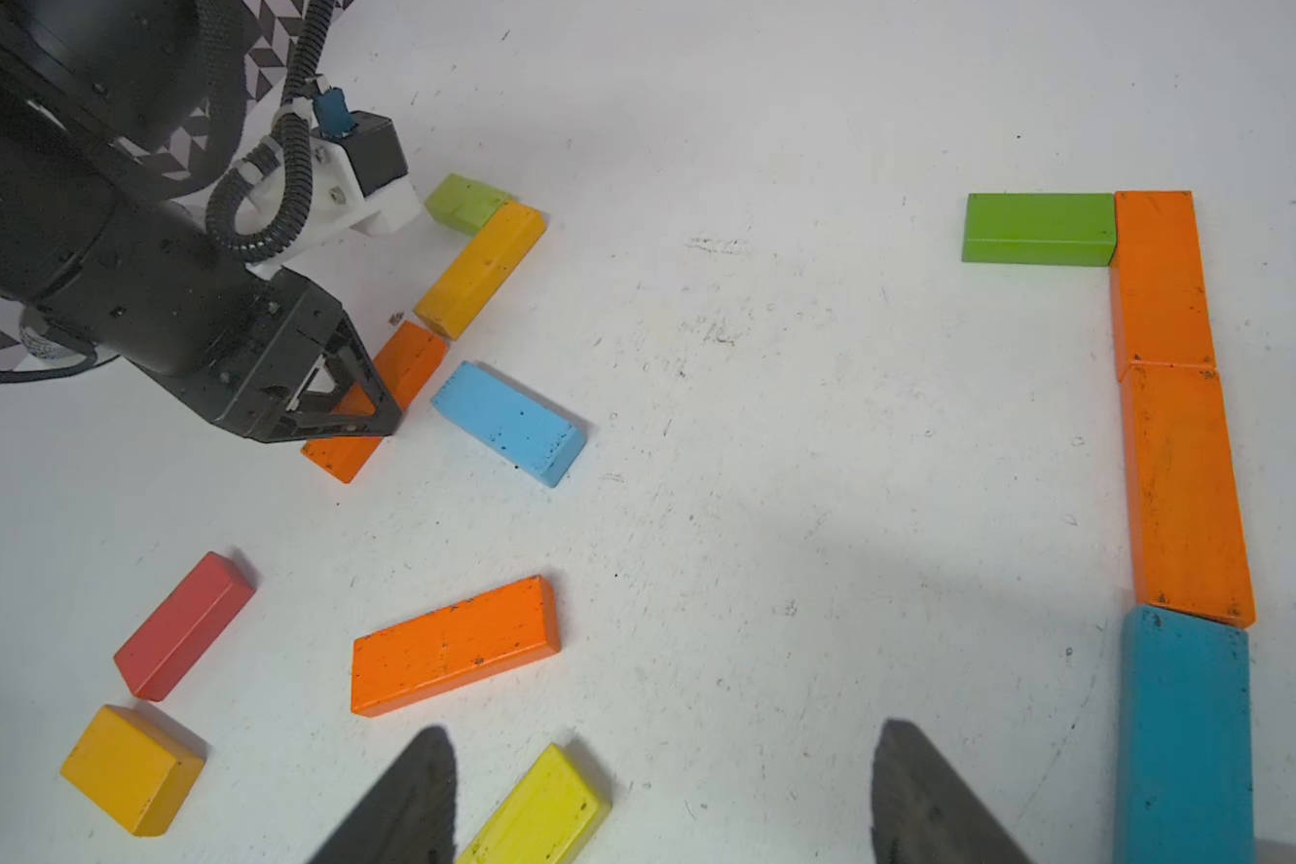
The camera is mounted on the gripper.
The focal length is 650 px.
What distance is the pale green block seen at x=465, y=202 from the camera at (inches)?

approx. 17.0in

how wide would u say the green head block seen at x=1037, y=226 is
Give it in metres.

approx. 0.032m

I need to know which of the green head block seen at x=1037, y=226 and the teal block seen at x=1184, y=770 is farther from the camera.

the green head block

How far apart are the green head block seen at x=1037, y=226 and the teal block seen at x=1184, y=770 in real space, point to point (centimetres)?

approx. 20.1cm

